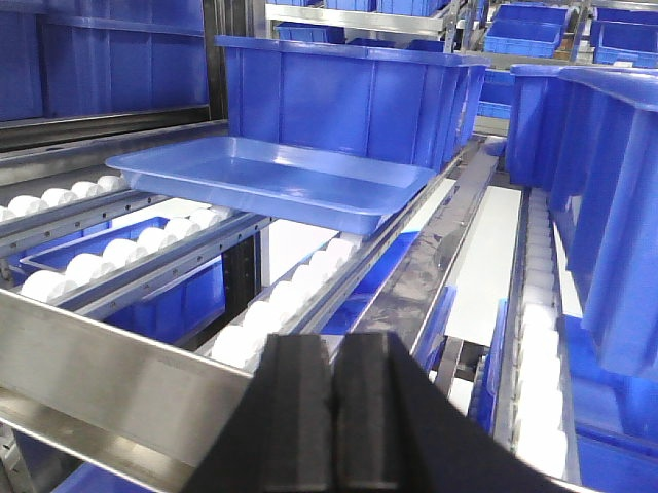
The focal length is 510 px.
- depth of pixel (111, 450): 31.0 centimeters
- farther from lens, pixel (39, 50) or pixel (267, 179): pixel (39, 50)
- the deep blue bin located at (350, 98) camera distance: 70.2 centimeters
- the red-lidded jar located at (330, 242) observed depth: not found
